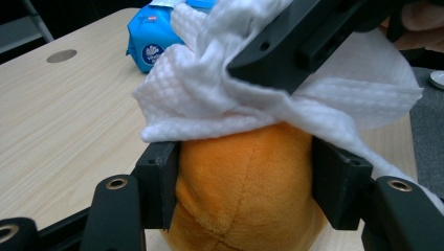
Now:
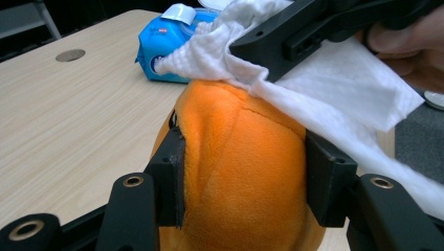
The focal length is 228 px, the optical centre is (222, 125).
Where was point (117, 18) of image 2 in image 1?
[109, 17]
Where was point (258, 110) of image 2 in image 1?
moved
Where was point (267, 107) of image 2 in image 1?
hidden
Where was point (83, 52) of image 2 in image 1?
[74, 52]
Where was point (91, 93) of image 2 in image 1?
[83, 90]
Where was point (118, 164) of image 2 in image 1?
[112, 158]
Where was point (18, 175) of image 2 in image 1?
[7, 176]
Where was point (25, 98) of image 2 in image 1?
[15, 100]
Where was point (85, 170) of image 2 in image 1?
[77, 167]
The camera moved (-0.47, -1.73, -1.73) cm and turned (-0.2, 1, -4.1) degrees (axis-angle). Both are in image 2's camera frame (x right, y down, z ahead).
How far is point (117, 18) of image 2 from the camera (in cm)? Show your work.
Match in image 1: (109, 17)
Lens distortion: small
Corrected for the turn = (109, 17) rotated by (0.2, -1, 4.1) degrees = (112, 7)
Disparity in y = 7 - 18 = -11 px
Pixels from centre = 7 - 125 = -118 px
Depth = (focal length * move down - pixels from centre * move ahead) / disparity = (228 * (-1.73) - (-118) * (-1.73)) / (-11) = (-394.44 - 204.14) / (-11) = -598.58 / (-11) = 54.4 cm
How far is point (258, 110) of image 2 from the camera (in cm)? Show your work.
Match in image 1: it moved, so can't triangulate
Estimated depth ~ 8.2 cm
